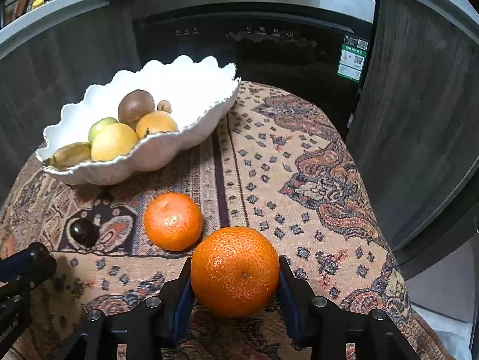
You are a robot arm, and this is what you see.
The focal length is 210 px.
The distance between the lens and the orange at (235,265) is 0.090 m.
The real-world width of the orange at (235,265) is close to 0.042 m.
